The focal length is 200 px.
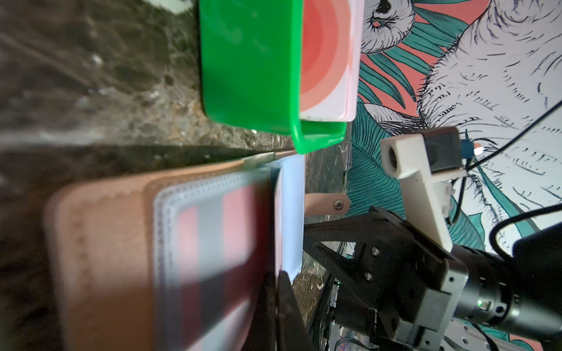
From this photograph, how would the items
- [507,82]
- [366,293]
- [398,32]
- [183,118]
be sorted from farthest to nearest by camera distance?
1. [398,32]
2. [507,82]
3. [366,293]
4. [183,118]

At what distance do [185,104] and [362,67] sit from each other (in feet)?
2.100

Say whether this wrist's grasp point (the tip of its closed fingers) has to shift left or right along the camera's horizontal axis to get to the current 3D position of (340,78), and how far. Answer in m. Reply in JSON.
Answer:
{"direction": "right", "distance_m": 0.025}

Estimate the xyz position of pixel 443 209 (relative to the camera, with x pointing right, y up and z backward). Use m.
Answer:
(0.133, -0.029, -0.155)

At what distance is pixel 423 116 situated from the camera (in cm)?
51.9

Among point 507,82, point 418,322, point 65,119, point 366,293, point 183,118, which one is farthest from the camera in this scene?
point 507,82

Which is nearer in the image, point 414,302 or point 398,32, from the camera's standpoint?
point 414,302

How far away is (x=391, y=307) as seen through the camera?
139mm

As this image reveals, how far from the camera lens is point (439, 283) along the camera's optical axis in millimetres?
115

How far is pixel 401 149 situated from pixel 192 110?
14.3 cm

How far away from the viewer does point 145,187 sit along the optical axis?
5.3 centimetres

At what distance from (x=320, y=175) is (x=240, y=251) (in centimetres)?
18.3

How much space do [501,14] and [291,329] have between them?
74.5cm

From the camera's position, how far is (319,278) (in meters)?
0.284

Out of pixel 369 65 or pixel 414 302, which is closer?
pixel 414 302

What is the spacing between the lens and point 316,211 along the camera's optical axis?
18.8 cm

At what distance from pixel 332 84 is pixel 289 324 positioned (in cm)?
8.1

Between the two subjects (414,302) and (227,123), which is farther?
(414,302)

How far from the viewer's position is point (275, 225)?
10.0cm

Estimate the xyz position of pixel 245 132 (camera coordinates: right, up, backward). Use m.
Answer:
(-0.015, 0.017, -0.098)

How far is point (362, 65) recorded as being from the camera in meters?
0.575

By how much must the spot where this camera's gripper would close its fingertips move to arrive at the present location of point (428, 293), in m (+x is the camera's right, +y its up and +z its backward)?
(0.091, -0.018, -0.022)

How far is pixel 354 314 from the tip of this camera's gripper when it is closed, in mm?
303

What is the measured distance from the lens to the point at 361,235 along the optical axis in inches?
5.80

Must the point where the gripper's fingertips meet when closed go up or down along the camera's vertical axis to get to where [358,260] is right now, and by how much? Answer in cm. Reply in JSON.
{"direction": "down", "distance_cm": 1.9}

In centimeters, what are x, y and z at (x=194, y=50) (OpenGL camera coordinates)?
(-2.7, 3.8, -6.7)

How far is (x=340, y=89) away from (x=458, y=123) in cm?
59.9
